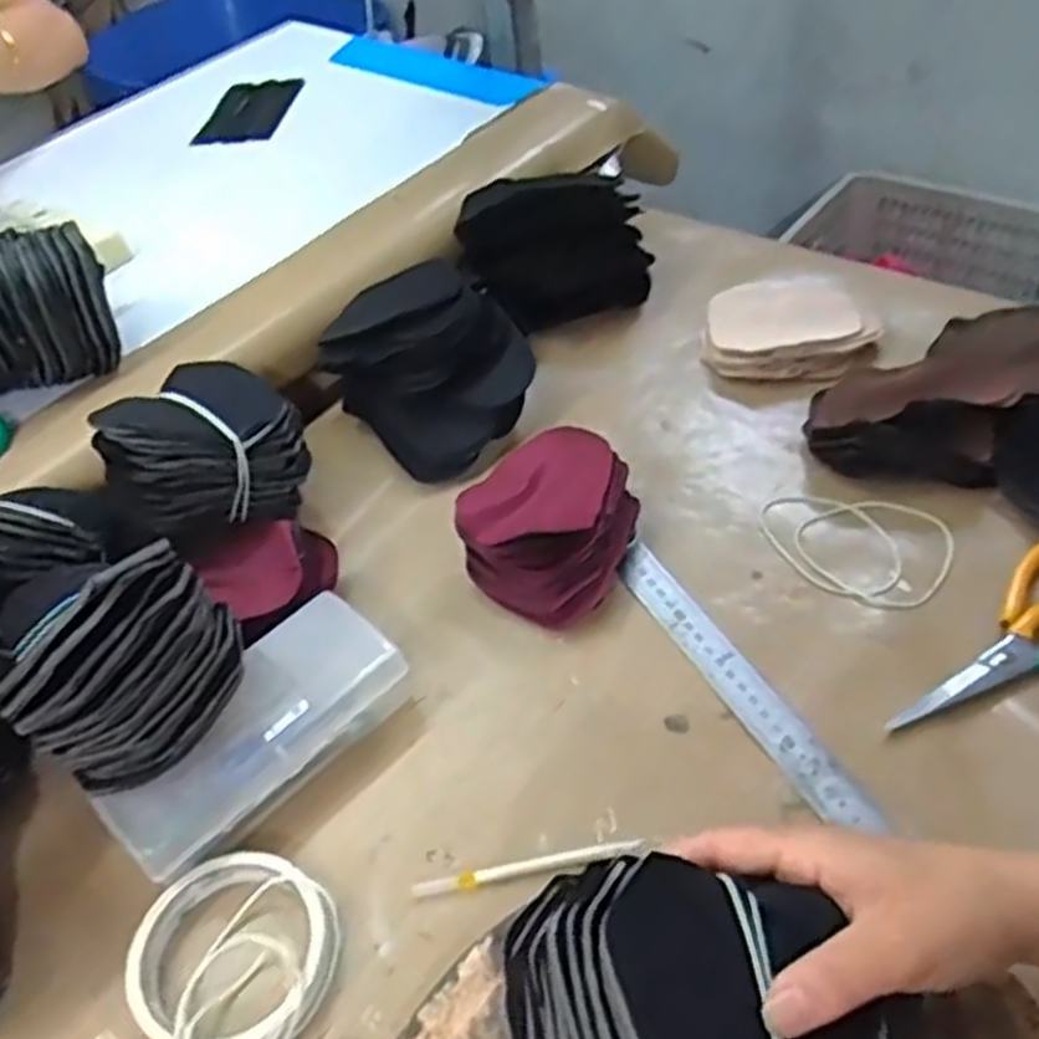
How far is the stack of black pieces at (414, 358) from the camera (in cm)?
68.4
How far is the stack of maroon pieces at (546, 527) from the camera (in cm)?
59.5
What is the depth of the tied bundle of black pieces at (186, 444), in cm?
61.0
